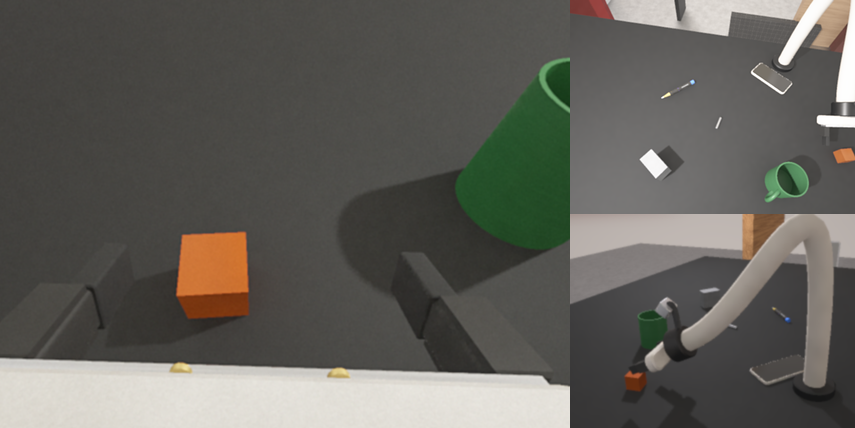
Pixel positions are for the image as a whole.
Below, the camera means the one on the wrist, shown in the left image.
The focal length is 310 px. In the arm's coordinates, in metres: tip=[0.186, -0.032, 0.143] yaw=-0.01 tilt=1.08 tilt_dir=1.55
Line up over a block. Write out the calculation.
Block: pixel (214, 275)
Where the gripper would land if it went straight down: (259, 318)
Offset right in the picture ≈ -0.024 m
Offset up in the picture ≈ 0.010 m
Picture right, in the arm's axes = (cos(yaw), sin(yaw)) = (cos(-0.01), sin(-0.01)) = (1.000, -0.010)
Picture up, in the arm's axes = (-sin(yaw), cos(yaw)) = (0.010, 1.000)
Move = offset right · picture right + offset up · picture up = -0.024 · (1.000, -0.010) + 0.010 · (0.010, 1.000) = (-0.024, 0.010) m
Target = tip + move = (0.186, -0.032) + (-0.024, 0.010) = (0.162, -0.022) m
Distance to move = √((-0.024)² + 0.010²) = 0.026 m
Lined up before the move (within 0.02 m)? 0.026 ≥ 0.02, so no
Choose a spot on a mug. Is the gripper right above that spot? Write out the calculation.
Mug: pixel (540, 161)
Where the gripper would land if it went straight down: (259, 318)
Offset right in the picture ≈ 0.152 m
Offset up in the picture ≈ 0.072 m
Picture right, in the arm's axes = (cos(yaw), sin(yaw)) = (cos(-0.01), sin(-0.01)) = (1.000, -0.010)
Picture up, in the arm's axes = (-sin(yaw), cos(yaw)) = (0.010, 1.000)
Move = offset right · picture right + offset up · picture up = 0.152 · (1.000, -0.010) + 0.072 · (0.010, 1.000) = (0.153, 0.070) m
Target = tip + move = (0.186, -0.032) + (0.153, 0.070) = (0.339, 0.038) m
Distance to move = √(0.153² + 0.070²) = 0.168 m
Lined up (within 0.02 m)? 0.168 ≥ 0.02, so no
